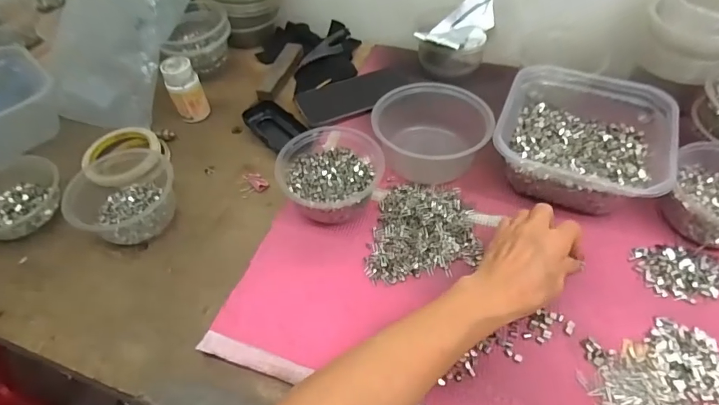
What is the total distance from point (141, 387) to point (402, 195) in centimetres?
32.5

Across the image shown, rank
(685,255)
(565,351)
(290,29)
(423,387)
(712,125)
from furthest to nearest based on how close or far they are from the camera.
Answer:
(290,29) > (712,125) > (685,255) > (565,351) > (423,387)

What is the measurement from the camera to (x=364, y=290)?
1.451 feet

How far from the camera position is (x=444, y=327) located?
336 millimetres

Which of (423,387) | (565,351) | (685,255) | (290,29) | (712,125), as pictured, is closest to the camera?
(423,387)

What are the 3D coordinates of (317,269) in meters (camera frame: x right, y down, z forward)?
(-0.044, 0.069, 0.456)

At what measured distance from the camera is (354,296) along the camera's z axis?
0.440 metres

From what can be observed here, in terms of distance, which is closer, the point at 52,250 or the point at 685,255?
the point at 685,255

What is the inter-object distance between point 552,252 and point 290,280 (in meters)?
0.250

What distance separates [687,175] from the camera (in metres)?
0.482

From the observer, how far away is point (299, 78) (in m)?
0.677

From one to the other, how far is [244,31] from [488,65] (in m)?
0.385

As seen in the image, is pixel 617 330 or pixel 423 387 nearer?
pixel 423 387

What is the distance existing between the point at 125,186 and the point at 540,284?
1.550ft

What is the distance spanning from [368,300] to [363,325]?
2.4cm

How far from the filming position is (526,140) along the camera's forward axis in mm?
523

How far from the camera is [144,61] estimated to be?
0.588 metres

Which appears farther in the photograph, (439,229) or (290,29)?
(290,29)

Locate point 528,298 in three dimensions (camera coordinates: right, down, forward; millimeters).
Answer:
(142, 81, 369)

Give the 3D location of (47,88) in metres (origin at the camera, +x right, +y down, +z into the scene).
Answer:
(-0.439, -0.160, 0.613)

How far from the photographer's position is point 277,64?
0.684 meters

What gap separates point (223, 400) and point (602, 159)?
46.8cm

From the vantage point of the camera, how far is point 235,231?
519 mm
